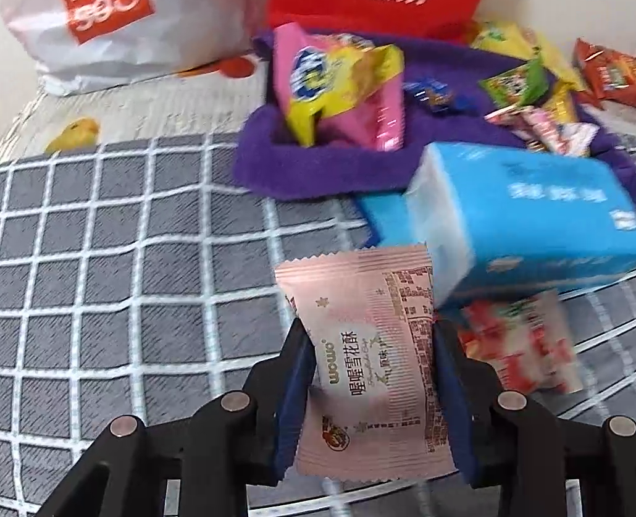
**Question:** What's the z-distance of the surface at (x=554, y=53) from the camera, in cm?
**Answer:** about 39.7 cm

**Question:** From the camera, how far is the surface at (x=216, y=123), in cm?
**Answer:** about 29.4 cm

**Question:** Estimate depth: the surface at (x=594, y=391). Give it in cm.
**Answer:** about 17.9 cm

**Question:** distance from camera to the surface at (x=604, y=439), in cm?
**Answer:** about 5.8 cm

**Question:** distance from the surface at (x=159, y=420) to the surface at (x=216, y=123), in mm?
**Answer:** about 230 mm

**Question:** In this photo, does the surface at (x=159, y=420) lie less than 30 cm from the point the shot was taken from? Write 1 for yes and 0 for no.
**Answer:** 1

